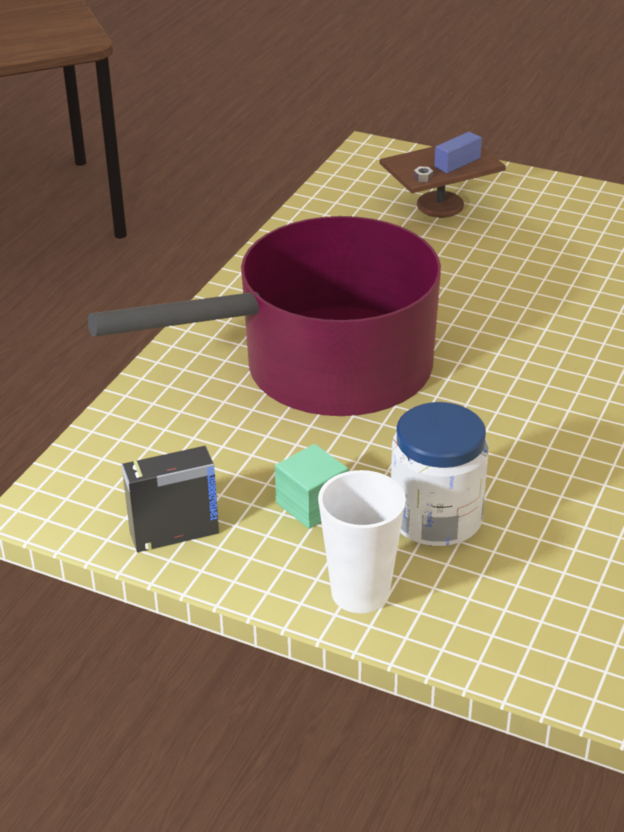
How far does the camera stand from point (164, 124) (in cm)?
368.0

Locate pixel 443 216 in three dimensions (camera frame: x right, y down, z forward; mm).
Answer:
(159, -242, 1713)

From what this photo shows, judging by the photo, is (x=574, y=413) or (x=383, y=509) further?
(x=574, y=413)

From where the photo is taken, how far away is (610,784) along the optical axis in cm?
201.3

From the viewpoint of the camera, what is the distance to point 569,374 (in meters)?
1.458

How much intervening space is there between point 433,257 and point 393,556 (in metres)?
0.388

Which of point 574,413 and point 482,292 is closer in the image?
point 574,413

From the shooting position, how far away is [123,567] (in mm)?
1240

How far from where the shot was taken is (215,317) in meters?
1.355

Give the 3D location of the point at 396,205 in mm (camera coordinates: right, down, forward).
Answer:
(104, -258, 1740)

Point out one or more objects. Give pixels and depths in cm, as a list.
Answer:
- nut [423,174]: 165.4 cm
- box [171,498]: 122.9 cm

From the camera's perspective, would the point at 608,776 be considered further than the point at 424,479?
Yes

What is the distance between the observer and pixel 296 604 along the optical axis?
1202mm

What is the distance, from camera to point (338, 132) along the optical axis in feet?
11.918

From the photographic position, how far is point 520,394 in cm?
143.3

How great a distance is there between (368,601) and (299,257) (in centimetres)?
46.2

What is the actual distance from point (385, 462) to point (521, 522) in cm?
14.7

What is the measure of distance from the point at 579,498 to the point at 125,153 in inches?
97.26
